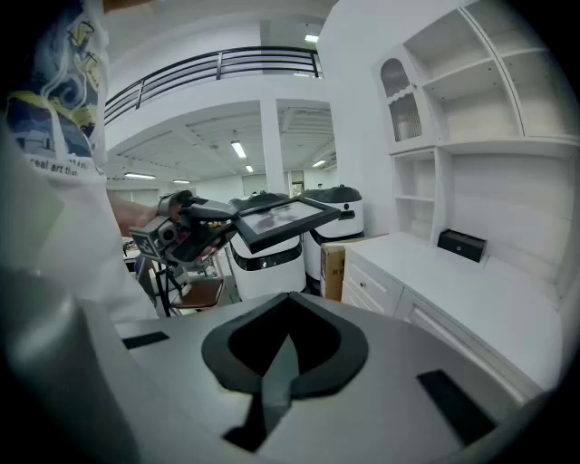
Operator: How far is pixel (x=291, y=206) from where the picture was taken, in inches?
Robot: 9.1in.
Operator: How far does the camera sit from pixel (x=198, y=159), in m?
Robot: 3.511m.
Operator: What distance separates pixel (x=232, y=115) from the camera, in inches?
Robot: 74.5in.
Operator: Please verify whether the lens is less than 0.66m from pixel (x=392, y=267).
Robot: Yes.
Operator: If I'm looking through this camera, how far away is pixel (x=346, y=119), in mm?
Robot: 1264mm.
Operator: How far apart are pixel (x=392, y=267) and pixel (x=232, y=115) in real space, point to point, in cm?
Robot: 297.9cm.
